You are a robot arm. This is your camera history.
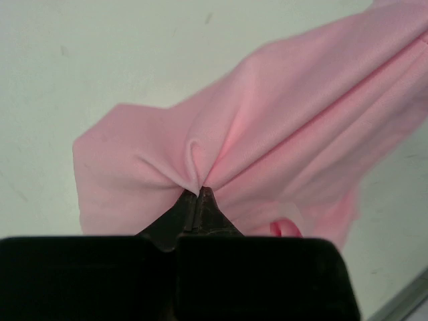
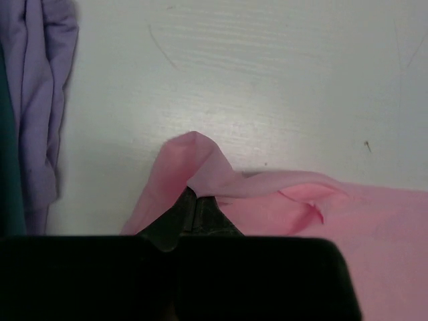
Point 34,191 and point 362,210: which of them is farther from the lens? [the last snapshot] Point 362,210
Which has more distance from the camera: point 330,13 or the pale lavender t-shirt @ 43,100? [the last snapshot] Point 330,13
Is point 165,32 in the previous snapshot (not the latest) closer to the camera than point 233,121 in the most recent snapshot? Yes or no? No
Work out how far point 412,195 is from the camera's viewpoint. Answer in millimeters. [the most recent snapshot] 220 millimeters
